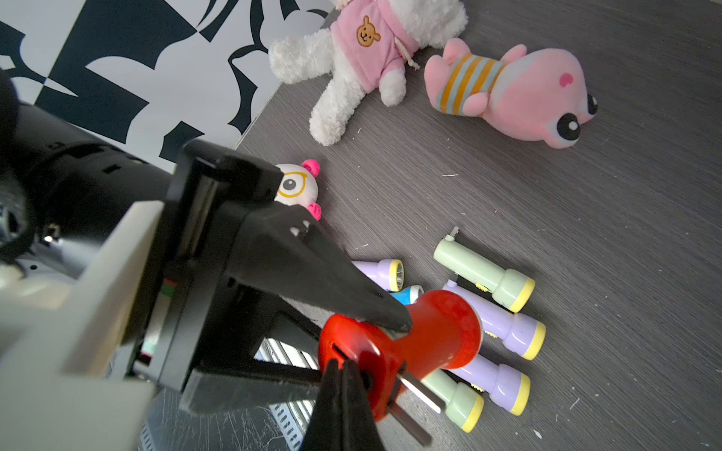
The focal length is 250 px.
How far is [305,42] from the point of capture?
1.379 ft

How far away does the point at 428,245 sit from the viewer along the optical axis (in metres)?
0.400

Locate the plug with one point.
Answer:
(422, 389)

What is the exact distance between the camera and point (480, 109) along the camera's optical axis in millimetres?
330

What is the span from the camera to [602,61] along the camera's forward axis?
1.112 feet

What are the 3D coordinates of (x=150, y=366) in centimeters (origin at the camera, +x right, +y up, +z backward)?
(-7.2, -4.8, -9.3)

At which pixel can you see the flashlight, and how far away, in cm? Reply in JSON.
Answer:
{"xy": [433, 331], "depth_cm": 12.4}

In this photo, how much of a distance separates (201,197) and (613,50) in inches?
20.41

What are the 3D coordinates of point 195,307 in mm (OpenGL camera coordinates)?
(-53, -26, -89)

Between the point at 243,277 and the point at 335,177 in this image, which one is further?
the point at 335,177

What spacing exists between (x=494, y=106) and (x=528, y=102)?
0.036 meters

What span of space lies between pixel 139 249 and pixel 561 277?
424mm

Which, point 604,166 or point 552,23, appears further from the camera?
point 552,23

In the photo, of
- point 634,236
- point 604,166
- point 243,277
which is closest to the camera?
point 243,277

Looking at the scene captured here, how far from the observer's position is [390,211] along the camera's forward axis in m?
0.434

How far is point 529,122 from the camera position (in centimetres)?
30.2

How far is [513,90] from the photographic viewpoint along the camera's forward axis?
29.8 cm

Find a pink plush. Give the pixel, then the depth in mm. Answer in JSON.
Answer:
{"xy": [519, 89], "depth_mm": 295}

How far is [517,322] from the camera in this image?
308mm

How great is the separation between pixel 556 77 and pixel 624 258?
8.50 inches
